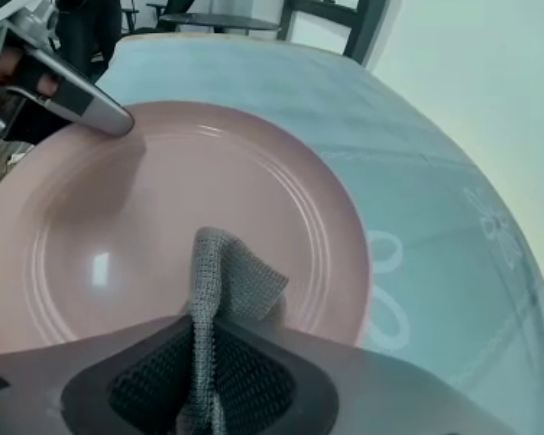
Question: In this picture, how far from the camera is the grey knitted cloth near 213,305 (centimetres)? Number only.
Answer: 10.6

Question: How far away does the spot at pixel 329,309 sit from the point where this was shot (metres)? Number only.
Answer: 0.128

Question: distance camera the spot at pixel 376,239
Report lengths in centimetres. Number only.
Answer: 19.9

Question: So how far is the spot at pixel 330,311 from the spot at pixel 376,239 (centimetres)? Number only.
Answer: 9.9

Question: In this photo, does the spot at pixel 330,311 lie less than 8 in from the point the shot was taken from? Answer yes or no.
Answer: yes

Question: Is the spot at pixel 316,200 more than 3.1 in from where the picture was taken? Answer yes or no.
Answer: yes

